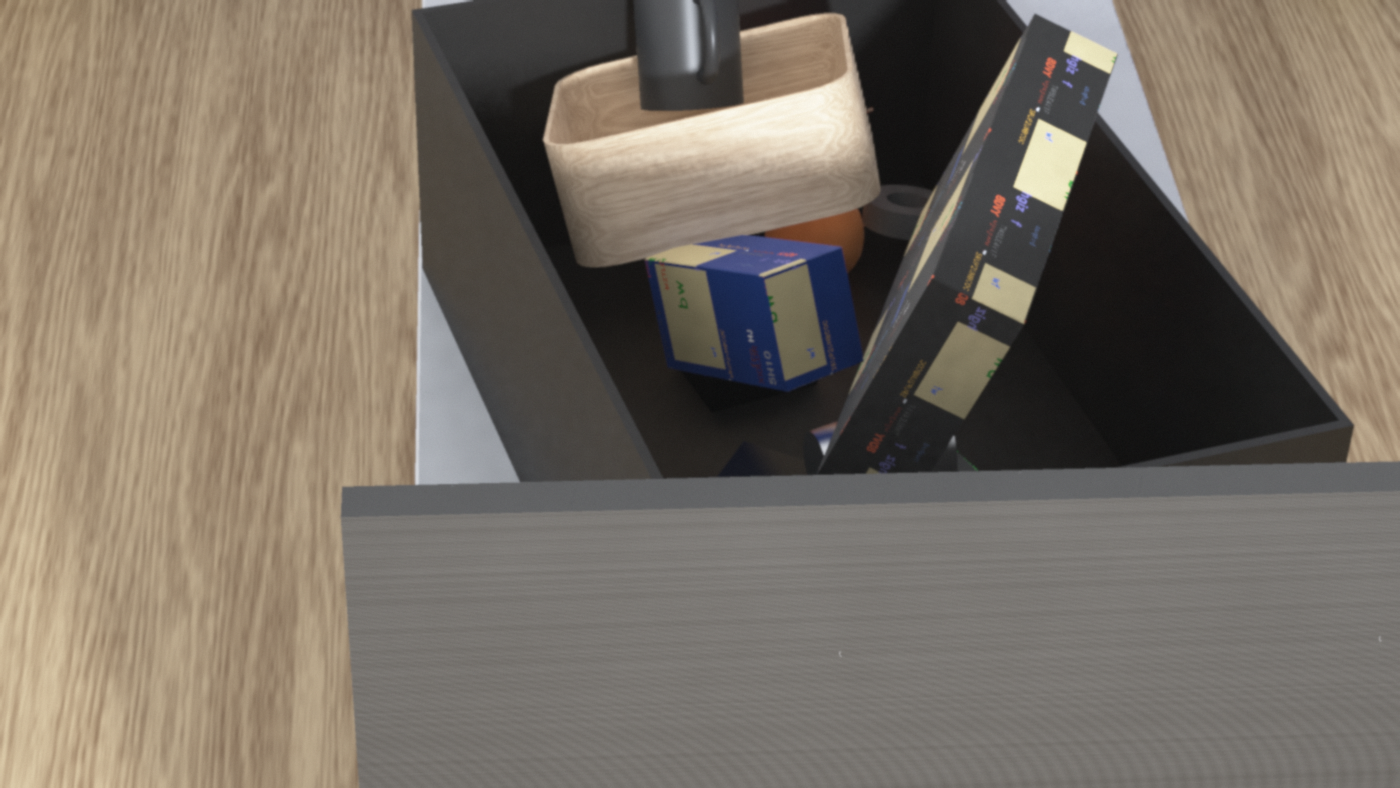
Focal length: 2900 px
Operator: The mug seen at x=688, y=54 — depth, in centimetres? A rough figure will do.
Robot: 197
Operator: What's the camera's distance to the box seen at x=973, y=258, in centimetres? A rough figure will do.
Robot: 164
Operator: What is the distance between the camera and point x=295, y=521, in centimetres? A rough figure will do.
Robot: 295
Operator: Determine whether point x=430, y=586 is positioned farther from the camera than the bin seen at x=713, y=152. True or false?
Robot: False
